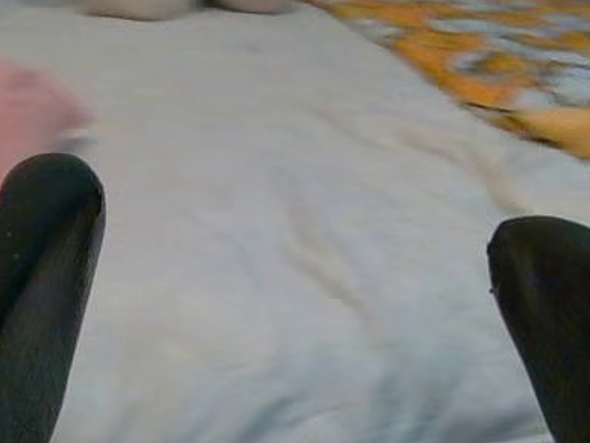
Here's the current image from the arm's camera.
<question>For this image, determine the depth of the point at <419, 301>.</question>
<answer>Around 51.4 centimeters.</answer>
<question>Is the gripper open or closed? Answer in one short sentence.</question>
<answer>The gripper is open.</answer>
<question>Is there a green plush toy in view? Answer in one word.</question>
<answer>No</answer>
<question>Along the viewing direction, how far away is the point at <495, 40>?</question>
<answer>Around 121.6 centimeters.</answer>
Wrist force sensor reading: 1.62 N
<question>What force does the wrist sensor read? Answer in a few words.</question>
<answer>1.62 N</answer>
<question>Quick one: depth of the white sheet at pixel <275, 223>?</question>
<answer>Around 58.7 centimeters.</answer>
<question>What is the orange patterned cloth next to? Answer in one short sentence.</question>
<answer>The orange patterned cloth is next to the white sheet.</answer>
